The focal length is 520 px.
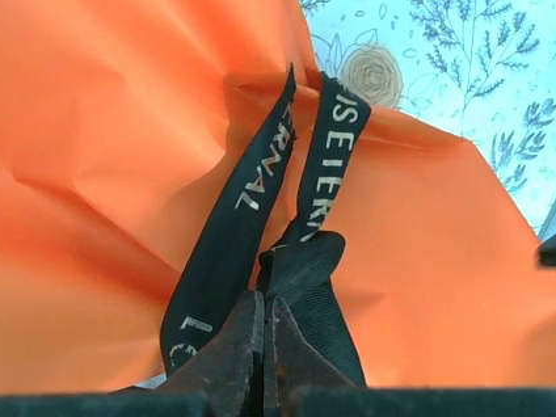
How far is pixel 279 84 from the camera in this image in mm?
198

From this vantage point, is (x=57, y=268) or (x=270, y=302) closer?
(x=270, y=302)

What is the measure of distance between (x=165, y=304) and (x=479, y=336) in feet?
0.408

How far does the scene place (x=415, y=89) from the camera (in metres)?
0.299

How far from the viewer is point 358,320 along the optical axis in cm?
20.3

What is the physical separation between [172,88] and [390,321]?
124 millimetres

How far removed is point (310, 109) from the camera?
7.87 inches

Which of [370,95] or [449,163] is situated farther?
[370,95]

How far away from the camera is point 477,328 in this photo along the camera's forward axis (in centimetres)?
20.6

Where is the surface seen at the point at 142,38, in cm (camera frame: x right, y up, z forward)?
(-4.8, 6.0, 18.3)

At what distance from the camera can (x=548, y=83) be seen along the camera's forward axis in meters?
0.339

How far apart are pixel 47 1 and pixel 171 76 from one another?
0.046 meters

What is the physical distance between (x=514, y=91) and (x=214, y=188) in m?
0.228

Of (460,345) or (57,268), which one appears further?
(460,345)

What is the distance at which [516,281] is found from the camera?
0.209 meters

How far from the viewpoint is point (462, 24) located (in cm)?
31.4

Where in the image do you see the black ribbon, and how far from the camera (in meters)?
[239, 196], 0.179 meters

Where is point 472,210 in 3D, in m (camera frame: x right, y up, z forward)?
(0.081, -0.001, 0.217)
